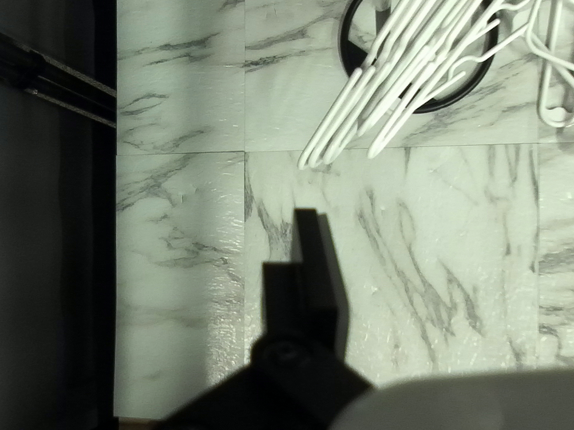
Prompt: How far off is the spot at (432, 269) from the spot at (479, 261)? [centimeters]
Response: From the spot at (479, 261) to the spot at (432, 269) it is 4.8 cm.

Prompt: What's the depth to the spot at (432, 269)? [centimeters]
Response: The distance between the lens and the spot at (432, 269) is 67.5 cm.

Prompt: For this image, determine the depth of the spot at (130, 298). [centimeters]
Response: From the lens, the spot at (130, 298) is about 72.6 cm away.

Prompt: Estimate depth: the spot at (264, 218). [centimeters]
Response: Measured from the camera, the spot at (264, 218) is 70.7 cm away.

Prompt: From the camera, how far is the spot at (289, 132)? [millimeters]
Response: The estimated depth of the spot at (289, 132) from the camera is 708 mm.

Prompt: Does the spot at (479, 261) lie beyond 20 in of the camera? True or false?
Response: true

